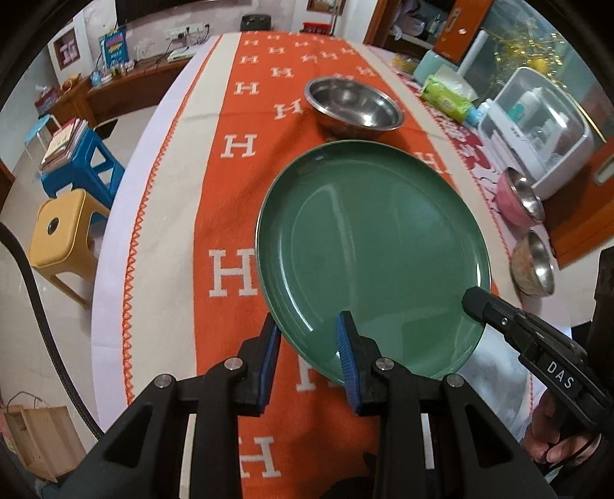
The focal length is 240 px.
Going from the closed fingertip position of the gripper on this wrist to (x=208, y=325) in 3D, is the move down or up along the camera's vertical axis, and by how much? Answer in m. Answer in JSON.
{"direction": "down", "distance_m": 0.022}

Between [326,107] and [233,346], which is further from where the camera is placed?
[326,107]

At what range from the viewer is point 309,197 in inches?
5.96

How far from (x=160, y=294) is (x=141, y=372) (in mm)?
77

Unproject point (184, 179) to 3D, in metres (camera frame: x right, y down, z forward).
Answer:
(-0.141, -0.094, 0.239)

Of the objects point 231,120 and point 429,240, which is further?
point 231,120

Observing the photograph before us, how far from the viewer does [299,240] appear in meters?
0.143

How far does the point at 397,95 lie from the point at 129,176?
21.17 inches

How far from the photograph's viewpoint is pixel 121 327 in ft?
0.553

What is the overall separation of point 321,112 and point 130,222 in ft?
0.860

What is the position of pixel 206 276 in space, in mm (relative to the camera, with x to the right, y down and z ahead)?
(-91, 15, 203)

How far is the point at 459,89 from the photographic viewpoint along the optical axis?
380 millimetres

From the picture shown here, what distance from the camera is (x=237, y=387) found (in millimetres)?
70

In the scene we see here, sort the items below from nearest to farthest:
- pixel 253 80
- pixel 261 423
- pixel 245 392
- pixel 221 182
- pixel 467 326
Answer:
pixel 245 392 < pixel 467 326 < pixel 261 423 < pixel 221 182 < pixel 253 80

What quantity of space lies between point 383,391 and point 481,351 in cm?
23.9

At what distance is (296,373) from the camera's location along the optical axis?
7.26 inches

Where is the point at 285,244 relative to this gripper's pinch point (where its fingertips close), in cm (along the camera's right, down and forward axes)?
(-1.1, -4.4, 0.9)

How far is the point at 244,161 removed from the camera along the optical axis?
26.0 cm

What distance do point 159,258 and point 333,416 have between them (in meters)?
0.219

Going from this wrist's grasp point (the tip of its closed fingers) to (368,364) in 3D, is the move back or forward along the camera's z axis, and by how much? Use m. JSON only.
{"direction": "back", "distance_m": 0.051}

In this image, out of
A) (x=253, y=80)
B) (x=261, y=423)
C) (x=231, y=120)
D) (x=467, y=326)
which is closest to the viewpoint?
(x=467, y=326)

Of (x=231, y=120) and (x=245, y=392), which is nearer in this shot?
(x=245, y=392)

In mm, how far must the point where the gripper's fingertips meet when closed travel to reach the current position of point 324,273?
31

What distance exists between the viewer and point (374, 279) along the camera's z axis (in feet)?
0.482

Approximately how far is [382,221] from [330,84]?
0.939ft

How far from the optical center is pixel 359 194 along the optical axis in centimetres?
16.0

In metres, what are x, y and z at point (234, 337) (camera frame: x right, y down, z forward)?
(-0.060, 0.065, 0.188)
